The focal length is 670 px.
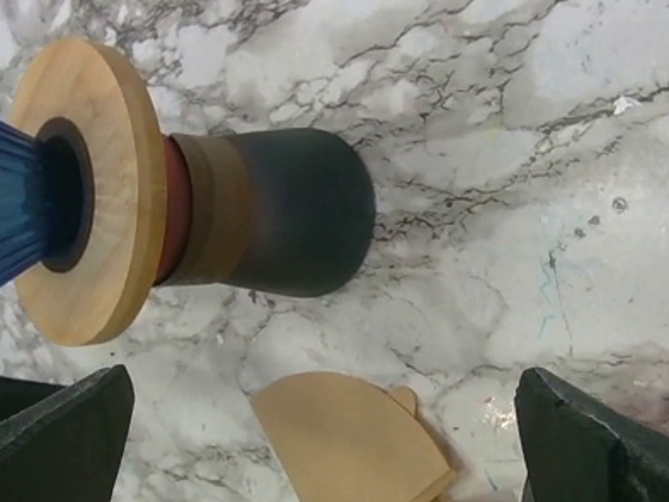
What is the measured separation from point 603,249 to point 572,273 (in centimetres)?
1.6

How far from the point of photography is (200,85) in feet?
1.461

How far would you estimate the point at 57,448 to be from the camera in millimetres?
109

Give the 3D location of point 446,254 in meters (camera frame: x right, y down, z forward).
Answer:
(0.052, 0.002, 0.311)

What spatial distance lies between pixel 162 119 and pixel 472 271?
0.273 metres

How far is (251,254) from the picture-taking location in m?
0.300

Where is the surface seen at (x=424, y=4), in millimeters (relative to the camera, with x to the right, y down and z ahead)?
(42, -115, 319)

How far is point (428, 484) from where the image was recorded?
1.035 feet

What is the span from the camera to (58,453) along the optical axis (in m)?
0.110

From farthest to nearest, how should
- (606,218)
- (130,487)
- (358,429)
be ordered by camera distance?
(130,487) → (358,429) → (606,218)

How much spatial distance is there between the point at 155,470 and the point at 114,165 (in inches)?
12.85

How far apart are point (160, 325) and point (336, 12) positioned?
0.252 m

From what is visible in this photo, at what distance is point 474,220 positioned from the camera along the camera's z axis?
30.1cm

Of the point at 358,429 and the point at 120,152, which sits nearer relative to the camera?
the point at 120,152

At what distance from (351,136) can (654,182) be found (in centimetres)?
15.6

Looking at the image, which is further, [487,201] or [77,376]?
[77,376]

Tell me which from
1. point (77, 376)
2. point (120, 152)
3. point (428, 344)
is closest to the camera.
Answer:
point (120, 152)

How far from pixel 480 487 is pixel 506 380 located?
0.053m

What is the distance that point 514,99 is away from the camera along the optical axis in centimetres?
28.7

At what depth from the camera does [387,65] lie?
0.335 metres

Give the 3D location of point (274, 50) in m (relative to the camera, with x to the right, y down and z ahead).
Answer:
(-0.034, -0.115, 0.393)

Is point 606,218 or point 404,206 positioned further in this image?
point 404,206

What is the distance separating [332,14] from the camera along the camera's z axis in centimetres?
36.1
